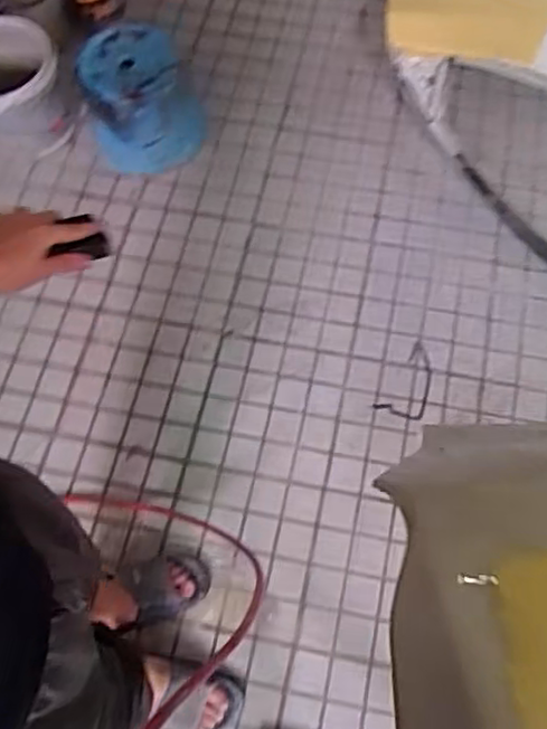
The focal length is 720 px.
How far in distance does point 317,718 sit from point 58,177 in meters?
1.441

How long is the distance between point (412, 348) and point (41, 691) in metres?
1.211

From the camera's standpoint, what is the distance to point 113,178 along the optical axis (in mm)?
1921

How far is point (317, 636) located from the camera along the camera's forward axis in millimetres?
1519

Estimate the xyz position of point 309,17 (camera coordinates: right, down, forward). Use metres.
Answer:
(0.103, -1.024, 2.016)

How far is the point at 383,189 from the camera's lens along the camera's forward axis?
1832mm

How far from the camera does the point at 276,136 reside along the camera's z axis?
194.4cm

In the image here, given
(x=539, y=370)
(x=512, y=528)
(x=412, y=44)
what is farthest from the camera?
(x=412, y=44)

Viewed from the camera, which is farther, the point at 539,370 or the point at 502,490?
the point at 539,370

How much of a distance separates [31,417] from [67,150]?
726 mm

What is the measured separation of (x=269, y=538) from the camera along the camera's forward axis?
158.2 centimetres

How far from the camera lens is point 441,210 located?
1.780 metres

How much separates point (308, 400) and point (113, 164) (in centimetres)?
83.8

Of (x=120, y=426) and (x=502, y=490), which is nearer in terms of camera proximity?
(x=502, y=490)

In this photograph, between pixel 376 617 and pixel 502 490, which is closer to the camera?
pixel 502 490

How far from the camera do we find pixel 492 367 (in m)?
1.667

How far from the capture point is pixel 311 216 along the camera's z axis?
6.004 ft

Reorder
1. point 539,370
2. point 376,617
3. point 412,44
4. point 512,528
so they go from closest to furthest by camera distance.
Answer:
point 512,528 → point 376,617 → point 539,370 → point 412,44

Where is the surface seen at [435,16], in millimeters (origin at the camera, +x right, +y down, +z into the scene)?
(436, -941, 1823)

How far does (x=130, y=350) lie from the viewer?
5.844 ft

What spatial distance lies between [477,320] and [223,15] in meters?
1.244

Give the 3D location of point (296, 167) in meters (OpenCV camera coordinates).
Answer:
(0.063, -0.535, 1.896)

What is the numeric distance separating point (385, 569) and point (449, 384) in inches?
16.98
